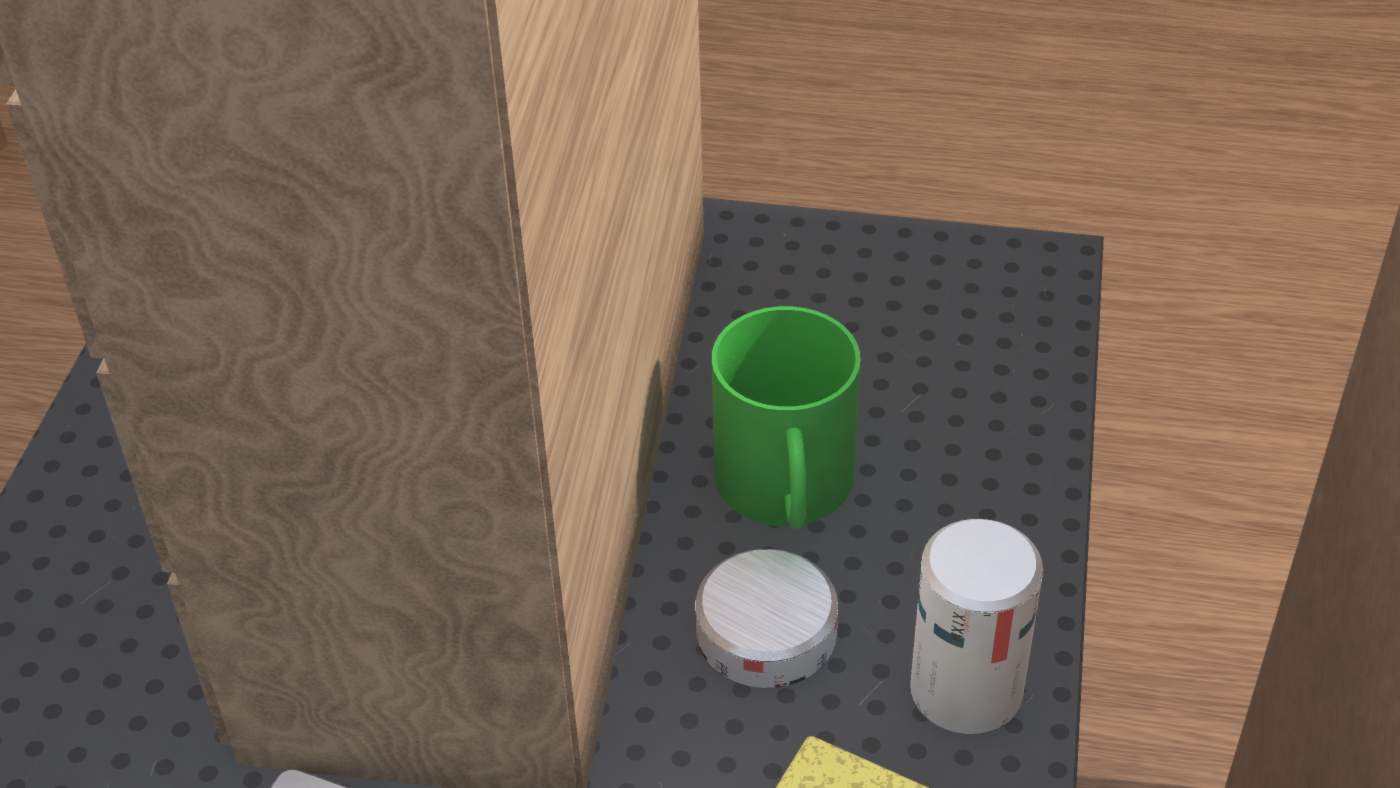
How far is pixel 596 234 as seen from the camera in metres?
1.001

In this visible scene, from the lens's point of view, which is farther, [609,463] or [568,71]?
[609,463]

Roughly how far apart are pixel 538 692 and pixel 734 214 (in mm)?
532

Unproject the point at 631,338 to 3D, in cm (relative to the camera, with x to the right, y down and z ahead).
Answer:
(-4.0, -3.2, 114.9)

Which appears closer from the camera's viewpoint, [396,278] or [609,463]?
[396,278]

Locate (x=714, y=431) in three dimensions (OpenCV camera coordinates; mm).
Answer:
(9, 24, 1252)

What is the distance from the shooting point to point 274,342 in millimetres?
884

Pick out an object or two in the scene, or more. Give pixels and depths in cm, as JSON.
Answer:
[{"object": "mug", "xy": [778, 443], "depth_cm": 120.6}]

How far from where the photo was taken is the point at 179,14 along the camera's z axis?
0.761 metres

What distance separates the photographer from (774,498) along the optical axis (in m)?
1.242

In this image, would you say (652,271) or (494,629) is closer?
(494,629)

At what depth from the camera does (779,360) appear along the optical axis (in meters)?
1.279

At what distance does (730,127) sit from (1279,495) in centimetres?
91.0

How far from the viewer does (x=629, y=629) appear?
1205 millimetres

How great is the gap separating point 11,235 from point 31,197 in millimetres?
77

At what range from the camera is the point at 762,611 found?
3.832 ft

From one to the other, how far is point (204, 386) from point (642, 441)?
14.74 inches

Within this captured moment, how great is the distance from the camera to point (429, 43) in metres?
0.754
